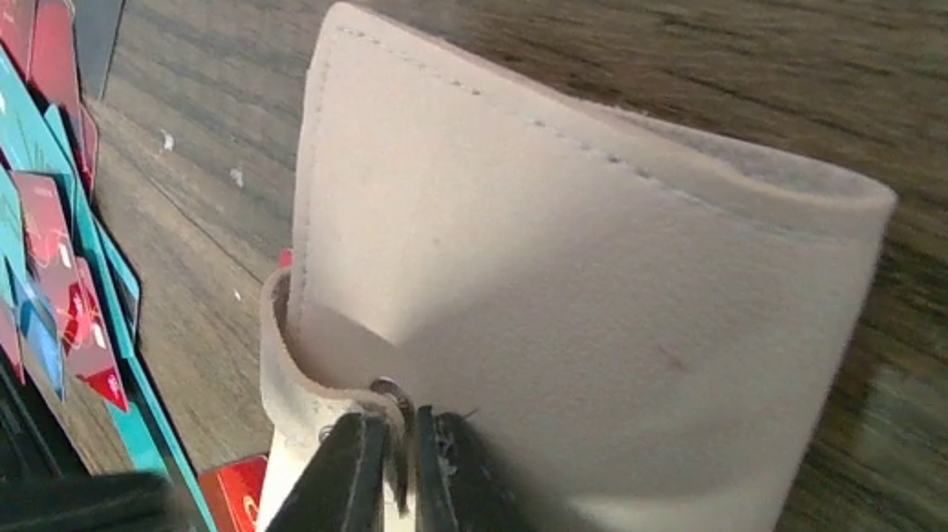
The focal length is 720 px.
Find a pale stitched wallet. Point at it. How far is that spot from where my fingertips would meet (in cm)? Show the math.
Where the fingertips would meet: at (399, 454), depth ≈ 9.5 cm
Pale stitched wallet: at (621, 287), depth ≈ 6.8 cm
Forward = object depth - fingertip depth = 6.8 - 9.5 = -2.7 cm
Right of the fingertips ≈ 2.1 cm
Down from the fingertips ≈ -2.6 cm
Total distance = sqrt(forward^2 + right^2 + down^2) = sqrt((-2.7)^2 + 2.1^2 + (-2.6)^2) = 4.3 cm
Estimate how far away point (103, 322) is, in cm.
23.4
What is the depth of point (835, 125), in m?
0.066
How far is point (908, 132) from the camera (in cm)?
6.2
